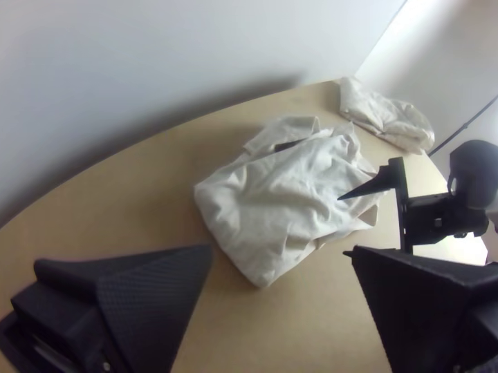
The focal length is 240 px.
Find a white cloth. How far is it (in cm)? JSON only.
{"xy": [274, 211], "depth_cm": 33.1}
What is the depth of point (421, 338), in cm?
5.3
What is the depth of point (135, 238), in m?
0.285
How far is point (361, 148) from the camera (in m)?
0.524
